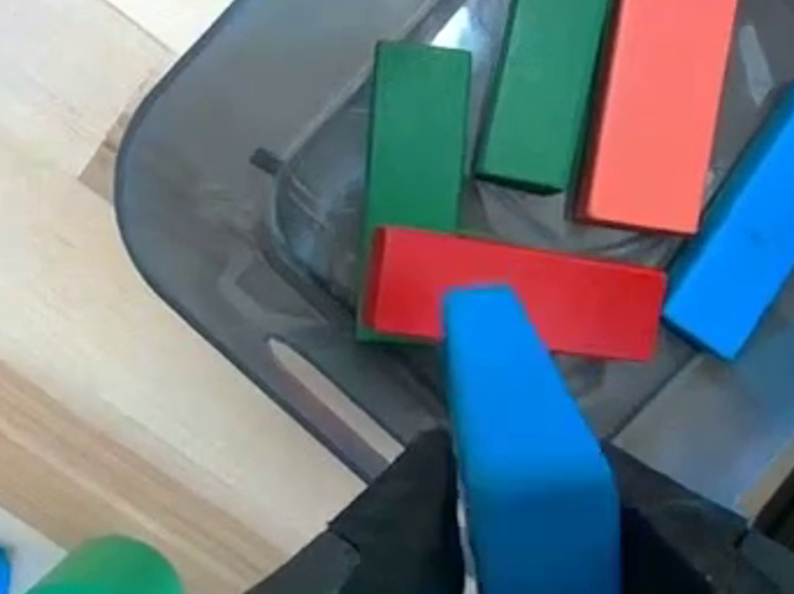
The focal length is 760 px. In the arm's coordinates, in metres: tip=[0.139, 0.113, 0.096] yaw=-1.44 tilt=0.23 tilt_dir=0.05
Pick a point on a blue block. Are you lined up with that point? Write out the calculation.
Blue block: at (525, 460)
Going straight down, the gripper lands at: (516, 465)
Offset right in the image ≈ -0.002 m
Offset up in the image ≈ 0.009 m
Image right, in the arm's axes = (cos(yaw), sin(yaw)) = (cos(-1.44), sin(-1.44)) = (0.130, -0.991)
Image up, in the arm's axes = (-sin(yaw), cos(yaw)) = (0.991, 0.130)
Move = offset right · image right + offset up · image up = -0.002 · (0.130, -0.991) + 0.009 · (0.991, 0.130) = (0.009, 0.003) m
Target = tip + move = (0.139, 0.113) + (0.009, 0.003) = (0.148, 0.116) m
Length of the move = √(0.009² + 0.003²) = 0.009 m
Lined up (within 0.02 m)? 0.009 < 0.02, so yes
